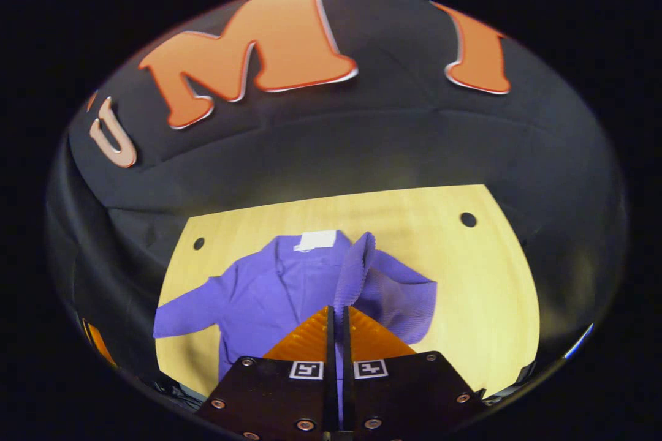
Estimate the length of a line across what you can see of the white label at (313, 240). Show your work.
True size ≈ 10.0 cm
Endpoints: (299, 243), (336, 236)
Size in pixels = √((336 - 299)² + (243 - 236)²) = 38 px
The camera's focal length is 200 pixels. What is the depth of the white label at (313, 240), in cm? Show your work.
Distance = focal length · true size / size in pixels = 200 · 10.0 / 38 = 52.6 cm
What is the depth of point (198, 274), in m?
0.50
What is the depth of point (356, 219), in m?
0.53
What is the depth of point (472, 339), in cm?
26.9
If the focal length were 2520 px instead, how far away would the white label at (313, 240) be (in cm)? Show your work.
Distance = focal length · true size / size in pixels = 2520 · 10.0 / 38 = 663.2 cm
